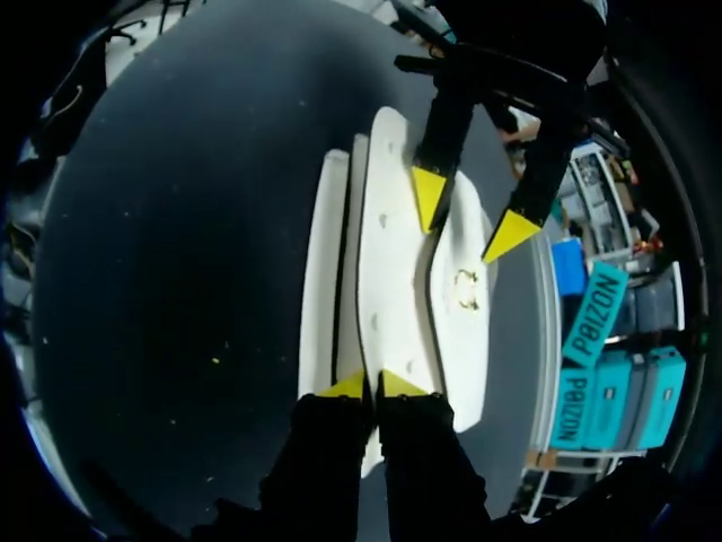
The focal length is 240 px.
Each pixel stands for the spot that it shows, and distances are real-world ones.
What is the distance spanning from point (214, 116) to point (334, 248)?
0.418ft

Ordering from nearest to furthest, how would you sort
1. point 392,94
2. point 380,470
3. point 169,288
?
point 169,288 → point 380,470 → point 392,94

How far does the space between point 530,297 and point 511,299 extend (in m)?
0.121

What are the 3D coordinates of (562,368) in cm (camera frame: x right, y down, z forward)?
(70.3, 32.7, 63.9)

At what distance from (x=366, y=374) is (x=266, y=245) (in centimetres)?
8.6

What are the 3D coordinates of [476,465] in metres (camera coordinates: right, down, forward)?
(0.136, 0.243, 0.222)

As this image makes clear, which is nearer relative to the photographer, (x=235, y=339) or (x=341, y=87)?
(x=235, y=339)

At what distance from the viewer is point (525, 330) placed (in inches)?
13.80

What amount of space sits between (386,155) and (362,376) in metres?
0.117

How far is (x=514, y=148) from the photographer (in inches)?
58.52

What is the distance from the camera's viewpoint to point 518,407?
12.37 inches

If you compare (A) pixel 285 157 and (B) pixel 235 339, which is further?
(A) pixel 285 157

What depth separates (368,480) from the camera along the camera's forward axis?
133mm

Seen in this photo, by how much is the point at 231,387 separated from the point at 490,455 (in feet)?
1.125

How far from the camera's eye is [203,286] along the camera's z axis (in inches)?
3.89

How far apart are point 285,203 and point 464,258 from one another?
0.424 feet

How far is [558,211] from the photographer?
1.615m

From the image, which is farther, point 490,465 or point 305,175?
point 490,465

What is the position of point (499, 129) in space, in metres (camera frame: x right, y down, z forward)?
(0.951, -1.144, 1.358)

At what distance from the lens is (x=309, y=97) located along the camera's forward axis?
0.502ft

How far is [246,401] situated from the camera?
0.102 meters

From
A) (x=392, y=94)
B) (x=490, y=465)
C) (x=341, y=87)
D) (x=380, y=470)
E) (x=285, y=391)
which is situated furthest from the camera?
(x=490, y=465)

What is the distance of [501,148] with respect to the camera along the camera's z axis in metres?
0.475
